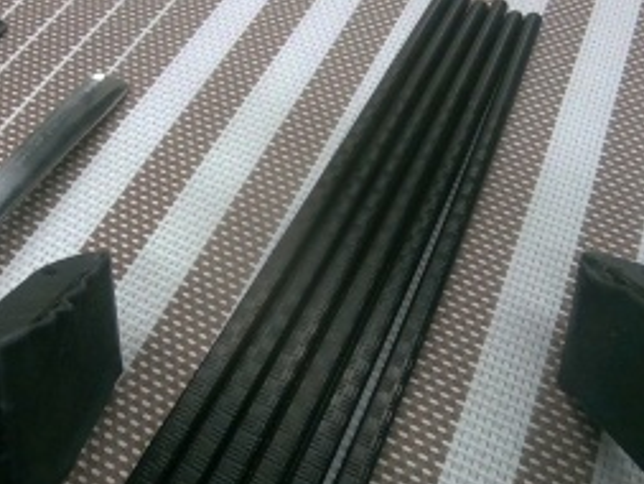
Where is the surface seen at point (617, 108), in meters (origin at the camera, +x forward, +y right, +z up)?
(0.135, 0.070, 0.032)

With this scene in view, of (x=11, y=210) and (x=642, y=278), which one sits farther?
(x=11, y=210)

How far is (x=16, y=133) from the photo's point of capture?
12.4 centimetres

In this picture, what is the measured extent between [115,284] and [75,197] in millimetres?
24

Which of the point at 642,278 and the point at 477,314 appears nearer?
the point at 642,278

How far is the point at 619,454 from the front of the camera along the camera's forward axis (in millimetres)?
96

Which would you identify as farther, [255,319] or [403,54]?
[403,54]

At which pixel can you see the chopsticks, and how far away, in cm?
[413,166], 11.9 cm

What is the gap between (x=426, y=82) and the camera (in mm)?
132

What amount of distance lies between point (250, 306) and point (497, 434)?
4.9cm

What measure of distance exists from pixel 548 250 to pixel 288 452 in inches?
2.59

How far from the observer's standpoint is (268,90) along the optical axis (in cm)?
13.2

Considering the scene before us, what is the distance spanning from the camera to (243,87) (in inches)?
5.21

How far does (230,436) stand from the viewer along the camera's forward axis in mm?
91

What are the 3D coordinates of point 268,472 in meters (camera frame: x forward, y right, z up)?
(0.088, -0.009, -0.037)

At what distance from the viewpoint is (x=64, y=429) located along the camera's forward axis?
7.0 cm

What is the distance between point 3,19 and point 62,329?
11.3 cm

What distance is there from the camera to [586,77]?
139 millimetres
